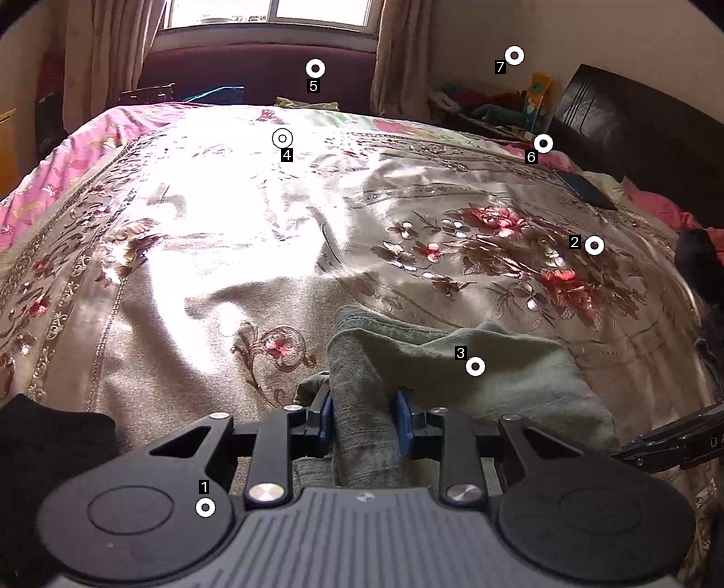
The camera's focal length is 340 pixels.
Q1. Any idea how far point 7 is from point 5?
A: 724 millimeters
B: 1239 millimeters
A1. B

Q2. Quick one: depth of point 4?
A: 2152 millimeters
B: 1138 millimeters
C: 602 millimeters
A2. C

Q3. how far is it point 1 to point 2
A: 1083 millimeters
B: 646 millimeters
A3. B

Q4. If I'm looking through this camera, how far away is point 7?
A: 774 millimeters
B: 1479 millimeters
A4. B

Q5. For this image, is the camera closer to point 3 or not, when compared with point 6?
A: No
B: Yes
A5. B

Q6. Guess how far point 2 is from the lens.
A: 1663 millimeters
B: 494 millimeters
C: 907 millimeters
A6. B

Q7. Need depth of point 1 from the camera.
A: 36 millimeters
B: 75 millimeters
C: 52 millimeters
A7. C

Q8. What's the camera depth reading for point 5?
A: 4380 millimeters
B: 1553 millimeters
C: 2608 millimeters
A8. B

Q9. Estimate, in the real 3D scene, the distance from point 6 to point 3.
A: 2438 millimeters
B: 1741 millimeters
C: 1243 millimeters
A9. B

